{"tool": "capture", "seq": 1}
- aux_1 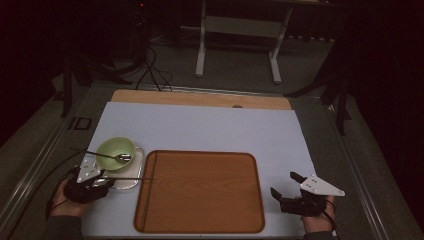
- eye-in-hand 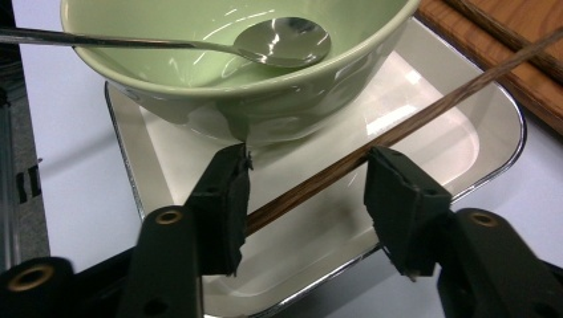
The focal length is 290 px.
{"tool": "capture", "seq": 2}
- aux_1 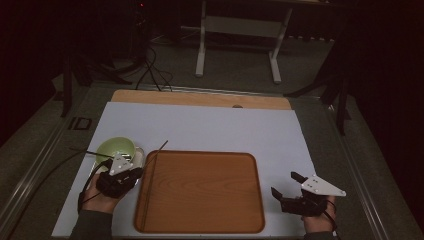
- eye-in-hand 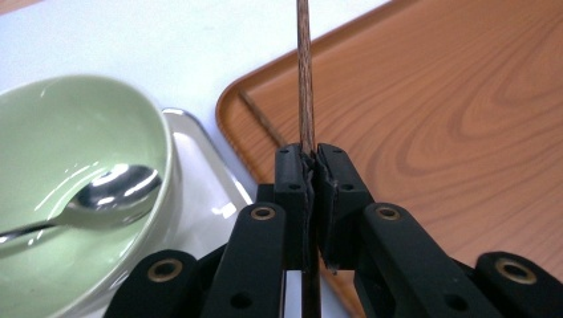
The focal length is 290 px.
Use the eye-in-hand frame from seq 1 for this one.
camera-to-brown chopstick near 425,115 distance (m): 0.10
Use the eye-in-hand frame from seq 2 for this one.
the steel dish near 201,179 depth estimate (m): 0.18
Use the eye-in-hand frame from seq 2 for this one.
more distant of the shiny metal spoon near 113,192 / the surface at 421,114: surface at 421,114
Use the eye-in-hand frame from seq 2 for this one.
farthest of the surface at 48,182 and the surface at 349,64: surface at 349,64
